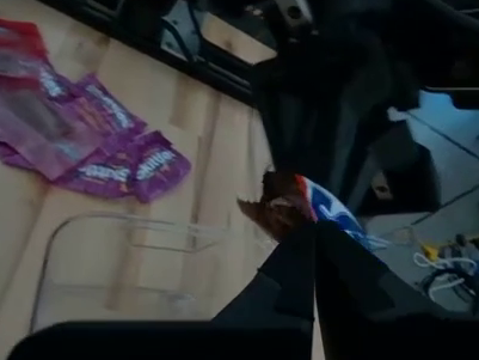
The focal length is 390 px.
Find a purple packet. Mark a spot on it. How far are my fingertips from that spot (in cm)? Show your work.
Where the fingertips would meet: pixel (303, 237), depth ~ 10.9 cm
Purple packet: pixel (163, 166), depth ~ 42.0 cm
Ahead = object depth - fingertip depth = 42.0 - 10.9 = 31.1 cm
Right of the fingertips ~ -12.1 cm
Down from the fingertips ~ -2.3 cm
Distance = sqrt(ahead**2 + right**2 + down**2) = sqrt(31.1**2 + (-12.1)**2 + (-2.3)**2) = 33.5 cm
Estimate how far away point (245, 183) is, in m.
0.493
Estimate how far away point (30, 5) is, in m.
0.443
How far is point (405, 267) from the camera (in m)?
2.038
